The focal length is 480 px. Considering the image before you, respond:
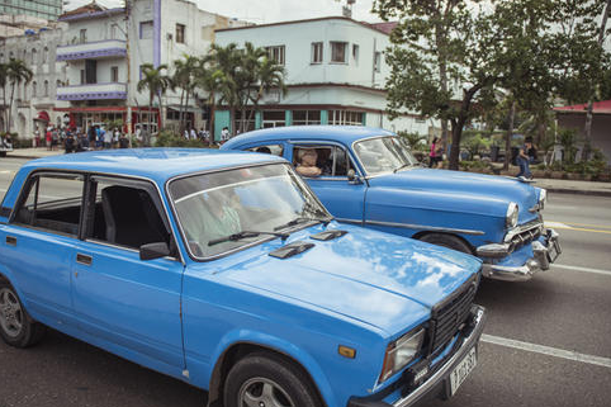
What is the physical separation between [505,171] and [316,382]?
73.4 feet

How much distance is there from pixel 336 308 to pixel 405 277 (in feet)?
2.11

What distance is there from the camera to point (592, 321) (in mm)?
4840

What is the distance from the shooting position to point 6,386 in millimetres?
3415

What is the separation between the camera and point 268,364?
2.49m

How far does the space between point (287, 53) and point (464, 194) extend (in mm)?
34323

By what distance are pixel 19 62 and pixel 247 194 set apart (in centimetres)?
5489

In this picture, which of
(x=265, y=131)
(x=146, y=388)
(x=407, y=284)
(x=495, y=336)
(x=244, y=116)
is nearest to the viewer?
(x=407, y=284)

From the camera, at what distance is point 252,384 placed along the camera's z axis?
8.64 ft

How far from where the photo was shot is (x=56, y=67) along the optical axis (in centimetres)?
4950

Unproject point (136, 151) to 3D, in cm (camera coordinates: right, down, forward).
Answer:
(-148, -46, 411)

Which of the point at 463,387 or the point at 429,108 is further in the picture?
the point at 429,108

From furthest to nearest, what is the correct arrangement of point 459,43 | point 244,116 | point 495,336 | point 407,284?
point 244,116, point 459,43, point 495,336, point 407,284

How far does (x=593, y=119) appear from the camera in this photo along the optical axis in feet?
91.6

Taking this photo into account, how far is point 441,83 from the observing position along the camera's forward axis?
2013cm

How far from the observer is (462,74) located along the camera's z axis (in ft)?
63.1

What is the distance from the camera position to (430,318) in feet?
8.53

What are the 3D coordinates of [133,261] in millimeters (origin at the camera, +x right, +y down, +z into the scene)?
(-1109, 376, 3035)

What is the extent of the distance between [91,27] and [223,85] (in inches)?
793

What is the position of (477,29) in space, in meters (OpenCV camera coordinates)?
(6.48, -6.58, 18.42)

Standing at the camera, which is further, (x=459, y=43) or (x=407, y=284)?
(x=459, y=43)

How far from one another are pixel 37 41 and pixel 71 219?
57.8m

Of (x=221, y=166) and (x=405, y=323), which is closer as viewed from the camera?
(x=405, y=323)
